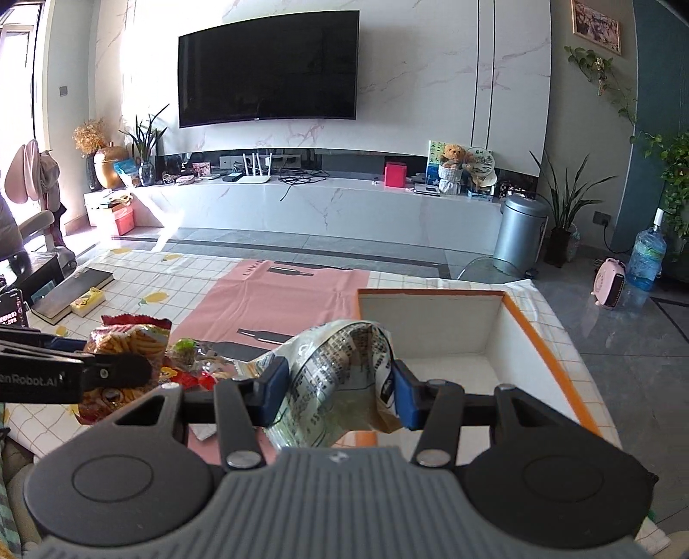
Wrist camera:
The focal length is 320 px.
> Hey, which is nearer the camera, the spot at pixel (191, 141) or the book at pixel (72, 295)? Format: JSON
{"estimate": "book at pixel (72, 295)"}
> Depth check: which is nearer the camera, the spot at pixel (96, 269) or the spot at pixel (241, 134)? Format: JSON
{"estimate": "spot at pixel (96, 269)"}
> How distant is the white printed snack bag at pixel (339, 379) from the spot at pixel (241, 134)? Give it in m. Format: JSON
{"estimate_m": 2.17}
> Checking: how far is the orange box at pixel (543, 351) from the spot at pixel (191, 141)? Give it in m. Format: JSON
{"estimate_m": 2.39}
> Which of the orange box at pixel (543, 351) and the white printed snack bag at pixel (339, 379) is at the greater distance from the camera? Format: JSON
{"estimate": "orange box"}
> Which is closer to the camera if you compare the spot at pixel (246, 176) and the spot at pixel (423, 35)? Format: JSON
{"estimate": "spot at pixel (423, 35)"}
